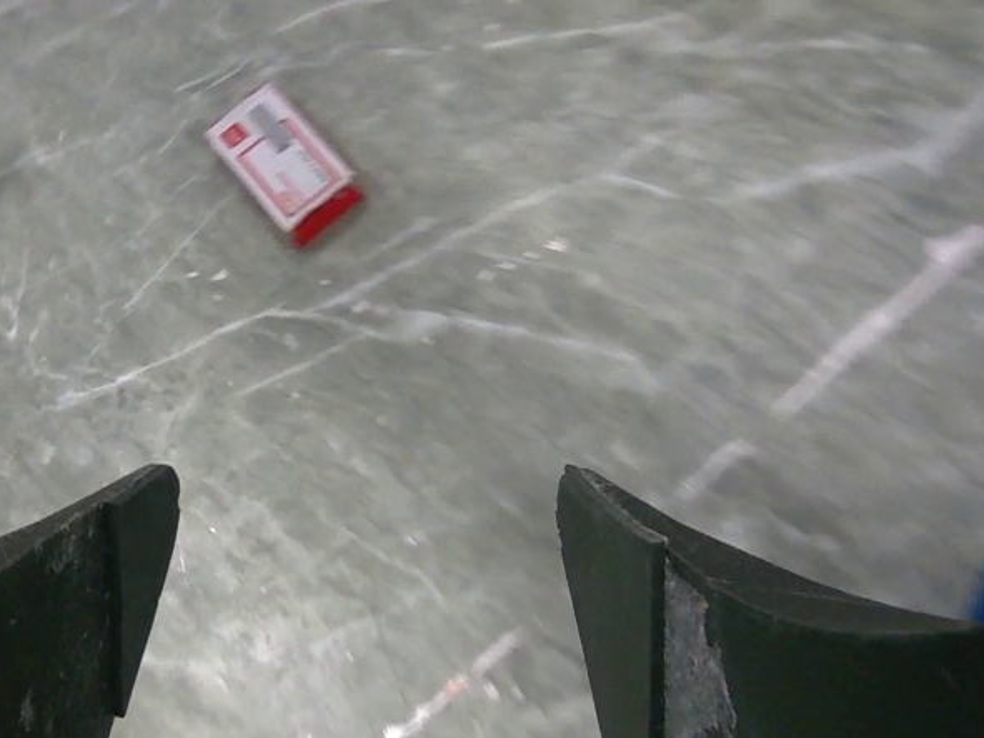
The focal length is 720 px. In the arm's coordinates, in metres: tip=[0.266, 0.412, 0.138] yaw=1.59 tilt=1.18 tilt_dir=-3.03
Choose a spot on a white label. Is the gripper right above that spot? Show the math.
White label: pixel (288, 167)
Where the gripper would land: (456, 545)
Error right in the image ≈ -0.064 m
Error up in the image ≈ 0.156 m
Image right, in the arm's axes = (cos(yaw), sin(yaw)) = (cos(1.59), sin(1.59)) = (-0.019, 1.000)
Image up, in the arm's axes = (-sin(yaw), cos(yaw)) = (-1.000, -0.019)
Move = error right · image right + error up · image up = -0.064 · (-0.019, 1.000) + 0.156 · (-1.000, -0.019) = (-0.155, -0.067) m
Target = tip + move = (0.266, 0.412) + (-0.155, -0.067) = (0.111, 0.345) m
Distance to move = √((-0.155)² + (-0.067)²) = 0.169 m
Lined up (within 0.02 m)? 0.169 ≥ 0.02, so no
